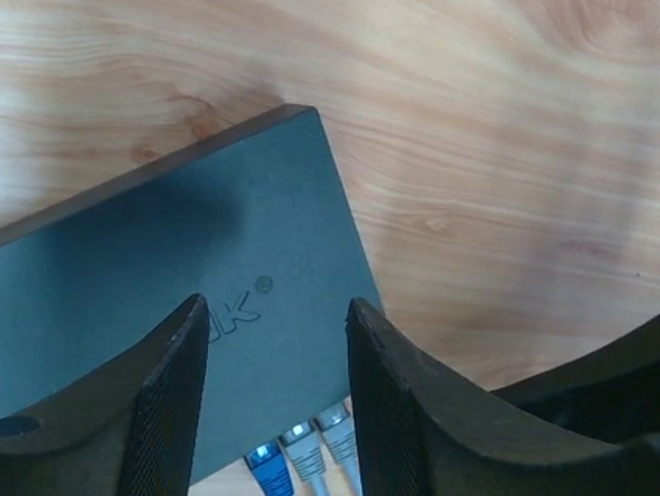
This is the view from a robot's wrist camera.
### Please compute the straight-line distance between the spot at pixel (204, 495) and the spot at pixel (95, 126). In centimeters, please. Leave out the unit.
14.3

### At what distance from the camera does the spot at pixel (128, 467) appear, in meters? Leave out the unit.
0.069

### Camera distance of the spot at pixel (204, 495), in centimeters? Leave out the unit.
23.1

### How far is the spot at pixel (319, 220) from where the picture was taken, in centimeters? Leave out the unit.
18.9

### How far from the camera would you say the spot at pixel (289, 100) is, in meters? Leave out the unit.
0.204

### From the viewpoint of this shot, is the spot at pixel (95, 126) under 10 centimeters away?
no

